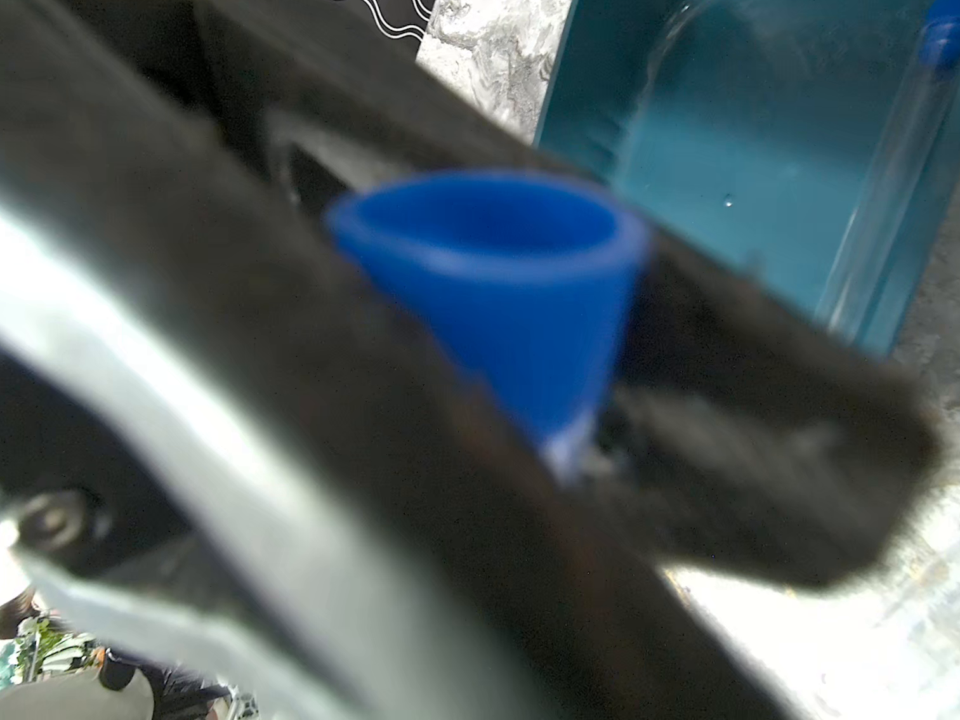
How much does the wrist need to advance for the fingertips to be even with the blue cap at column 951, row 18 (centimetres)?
Roughly 13 cm.
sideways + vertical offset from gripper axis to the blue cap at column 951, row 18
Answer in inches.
Right by 7 in and up by 5 in.
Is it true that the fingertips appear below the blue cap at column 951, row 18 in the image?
Yes.
